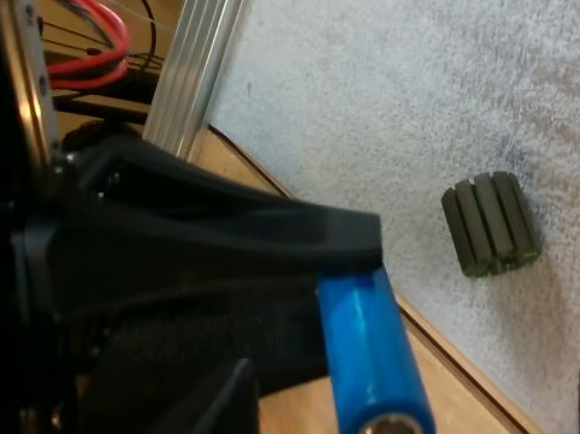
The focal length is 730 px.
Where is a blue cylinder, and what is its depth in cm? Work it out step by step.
Location: (382, 404)
Edge pixels: (332, 379), (415, 365)
Apparent span = sqrt((415 - 332)**2 + (379 - 365)**2) = 84 px
Real span ~ 1.7 cm
Depth = focal length * real span / apparent span = 730 * 1.7 / 84 = 14.8 cm
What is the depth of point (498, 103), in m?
0.39
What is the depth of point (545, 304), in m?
0.36
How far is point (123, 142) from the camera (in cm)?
18.8
